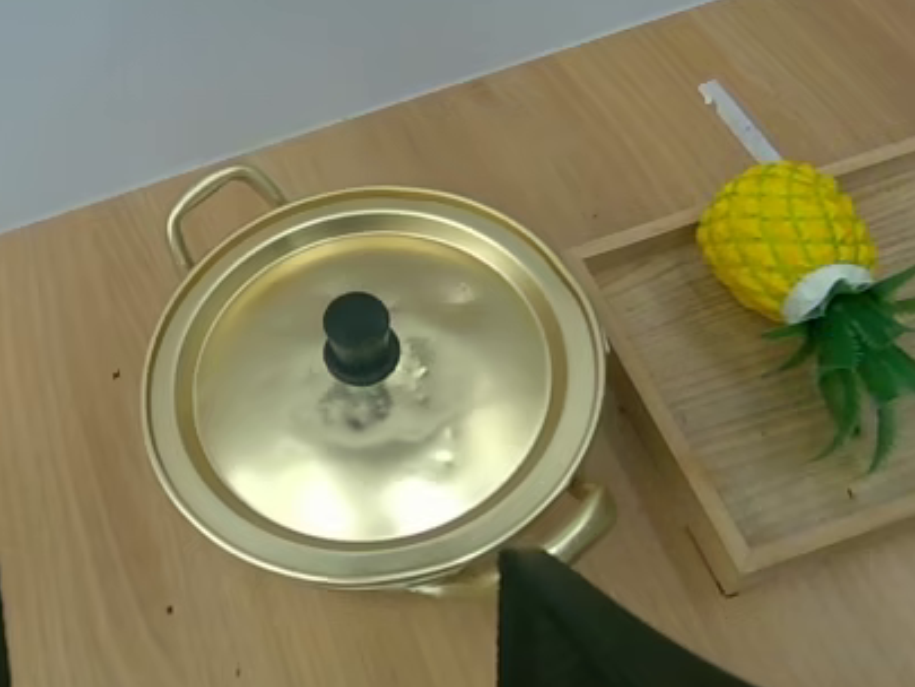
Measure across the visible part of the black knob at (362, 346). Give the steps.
Actual size ≈ 3.4 cm
Edge pixels: (362, 292), (362, 387)
Apparent size = 387 − 292 = 95 px
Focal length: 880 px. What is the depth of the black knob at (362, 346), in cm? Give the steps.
Depth = focal length × actual size / apparent size = 880 × 3.4 / 95 = 31.5 cm
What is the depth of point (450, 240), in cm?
35.6
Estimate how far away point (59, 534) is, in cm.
38.8
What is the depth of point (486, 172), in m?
0.462
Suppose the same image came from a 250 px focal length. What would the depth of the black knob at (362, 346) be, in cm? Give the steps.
Depth = focal length × actual size / apparent size = 250 × 3.4 / 95 = 8.9 cm
